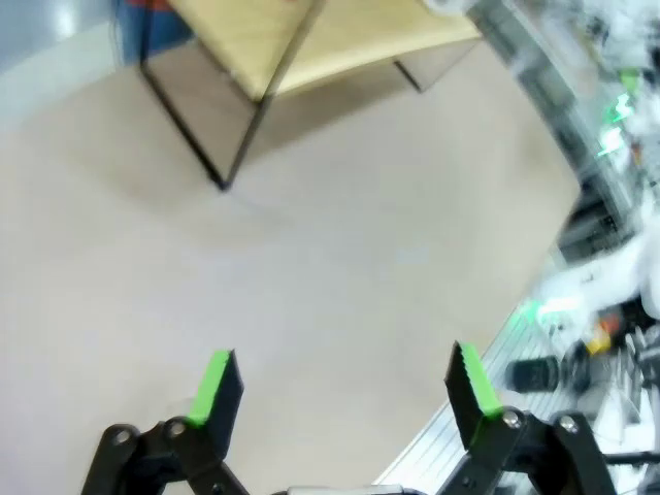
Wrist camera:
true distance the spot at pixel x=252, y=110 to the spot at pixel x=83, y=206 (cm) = 24
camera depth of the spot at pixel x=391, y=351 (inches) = 17
